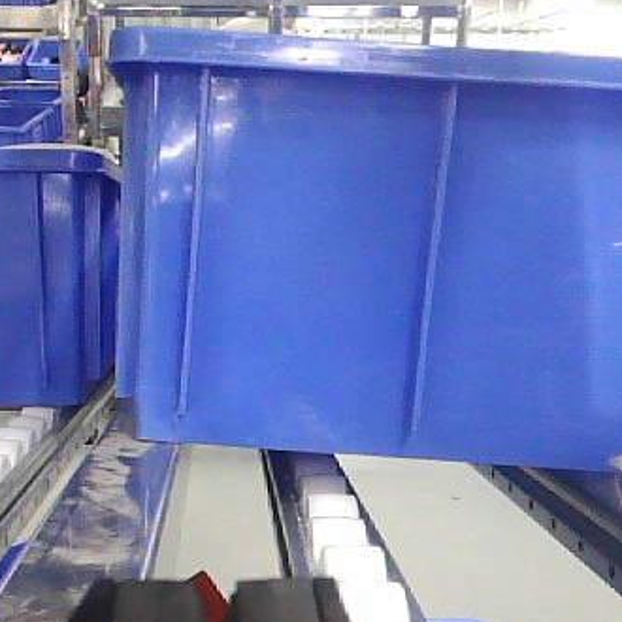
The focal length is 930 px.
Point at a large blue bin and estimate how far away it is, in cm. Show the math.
Pixel: (468, 238)
Endpoints: (453, 459), (480, 51)
Size in the image = √((480 - 453)² + (459 - 51)²) = 409 px
True size ≈ 17.2 cm
Depth = focal length × true size / size in the image = 930 × 17.2 / 409 = 39.1 cm
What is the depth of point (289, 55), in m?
0.362
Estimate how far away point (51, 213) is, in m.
0.617
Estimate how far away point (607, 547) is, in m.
0.411
